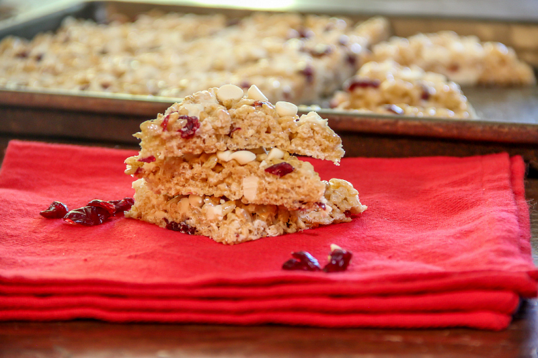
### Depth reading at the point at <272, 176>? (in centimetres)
It's 26.4 cm away.

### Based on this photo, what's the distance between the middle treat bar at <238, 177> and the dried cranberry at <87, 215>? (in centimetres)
Looks like 5.0 cm.

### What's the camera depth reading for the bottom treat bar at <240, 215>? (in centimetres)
Somewhere near 26.6 cm.

